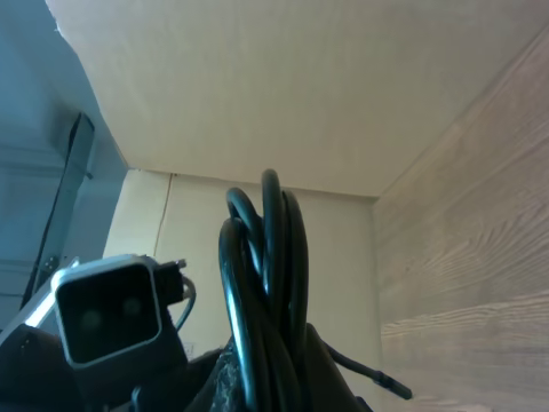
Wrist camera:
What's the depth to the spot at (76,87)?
3201 millimeters.
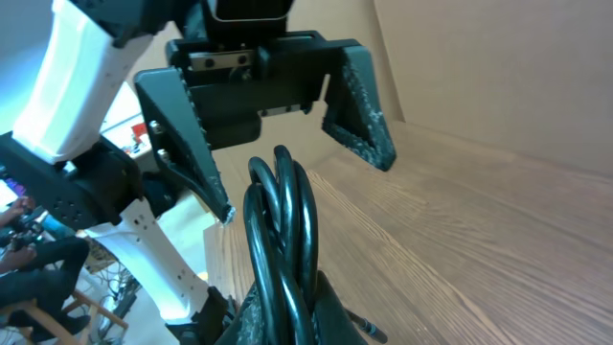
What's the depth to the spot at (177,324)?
464 millimeters.
